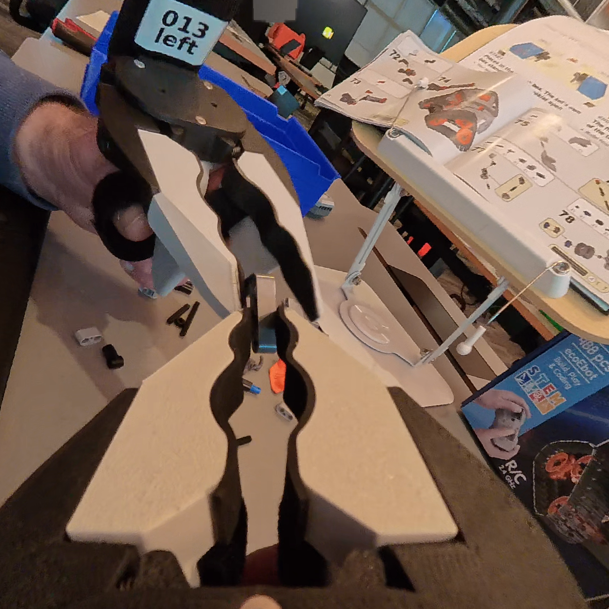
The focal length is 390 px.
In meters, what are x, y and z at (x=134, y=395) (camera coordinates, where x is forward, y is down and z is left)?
(0.085, 0.022, 0.040)

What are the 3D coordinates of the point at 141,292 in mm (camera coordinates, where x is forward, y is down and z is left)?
(305, -8, 133)

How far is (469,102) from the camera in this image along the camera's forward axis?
0.414m

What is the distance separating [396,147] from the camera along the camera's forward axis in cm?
40.2

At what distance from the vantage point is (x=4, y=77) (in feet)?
0.795

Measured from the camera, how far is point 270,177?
220mm

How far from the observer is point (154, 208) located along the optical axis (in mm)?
164

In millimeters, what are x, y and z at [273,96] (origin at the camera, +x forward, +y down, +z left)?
(1586, -767, 139)

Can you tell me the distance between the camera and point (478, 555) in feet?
0.196

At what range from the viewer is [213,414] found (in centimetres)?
8.3

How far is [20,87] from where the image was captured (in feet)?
0.802

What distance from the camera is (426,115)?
1.343 feet
